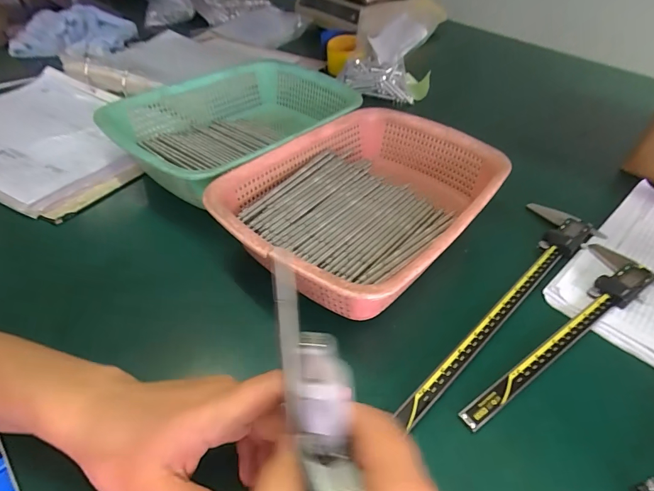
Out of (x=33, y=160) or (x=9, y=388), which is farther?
(x=33, y=160)

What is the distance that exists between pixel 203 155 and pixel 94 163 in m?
0.125

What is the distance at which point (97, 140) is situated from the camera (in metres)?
0.528

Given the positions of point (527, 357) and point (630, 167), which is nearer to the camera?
point (527, 357)

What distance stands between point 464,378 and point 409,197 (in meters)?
0.198

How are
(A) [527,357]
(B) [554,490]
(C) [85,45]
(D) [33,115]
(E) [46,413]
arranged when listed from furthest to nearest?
(C) [85,45], (D) [33,115], (A) [527,357], (B) [554,490], (E) [46,413]

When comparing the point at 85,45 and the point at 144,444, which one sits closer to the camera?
the point at 144,444

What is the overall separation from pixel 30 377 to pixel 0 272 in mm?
212

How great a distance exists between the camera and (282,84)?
58.3cm

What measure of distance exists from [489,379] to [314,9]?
0.806 meters

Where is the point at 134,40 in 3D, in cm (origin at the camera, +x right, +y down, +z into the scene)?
(-34.6, -37.5, 73.3)

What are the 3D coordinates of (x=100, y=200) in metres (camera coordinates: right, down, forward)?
(-0.254, -0.051, 0.460)

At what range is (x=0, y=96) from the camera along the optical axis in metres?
0.588

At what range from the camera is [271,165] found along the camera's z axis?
0.413 m

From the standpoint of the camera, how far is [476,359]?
1.030ft

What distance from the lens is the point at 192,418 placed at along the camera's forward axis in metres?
0.195

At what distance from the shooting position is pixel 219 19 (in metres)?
0.865

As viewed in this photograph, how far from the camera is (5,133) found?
530 mm

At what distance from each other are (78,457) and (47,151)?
1.405 feet

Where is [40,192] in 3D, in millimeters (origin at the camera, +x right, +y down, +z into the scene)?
(-309, -57, 447)

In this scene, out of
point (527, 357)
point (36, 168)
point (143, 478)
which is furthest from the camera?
point (36, 168)

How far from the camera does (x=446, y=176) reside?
1.592ft

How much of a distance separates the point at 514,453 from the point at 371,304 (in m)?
0.151
